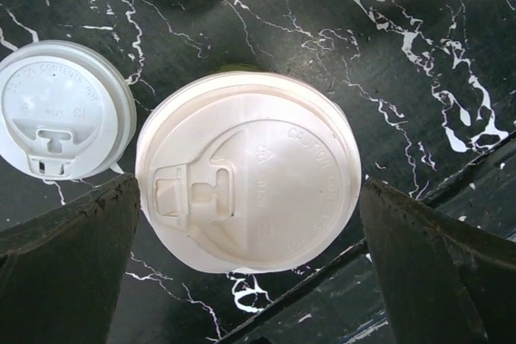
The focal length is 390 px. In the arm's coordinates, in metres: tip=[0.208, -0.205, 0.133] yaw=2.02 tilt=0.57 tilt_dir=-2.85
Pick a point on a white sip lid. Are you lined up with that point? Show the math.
White sip lid: at (249, 162)
Spot straight below the gripper: (248, 181)
Offset right in the image ≈ 0.000 m
Offset up in the image ≈ 0.010 m
Image right, in the arm's axes = (cos(yaw), sin(yaw)) = (cos(2.02), sin(2.02)) = (-0.434, 0.901)
Image up, in the arm's axes = (-sin(yaw), cos(yaw)) = (-0.901, -0.434)
Move = offset right × image right + offset up × image up = 0.000 × (-0.434, 0.901) + 0.010 × (-0.901, -0.434) = (-0.009, -0.004) m
Goal = tip + move = (0.208, -0.205) + (-0.009, -0.004) = (0.199, -0.209) m
Length of the move = √((-0.009)² + (-0.004)²) = 0.010 m
Lined up (within 0.02 m)? 0.010 < 0.02, so yes
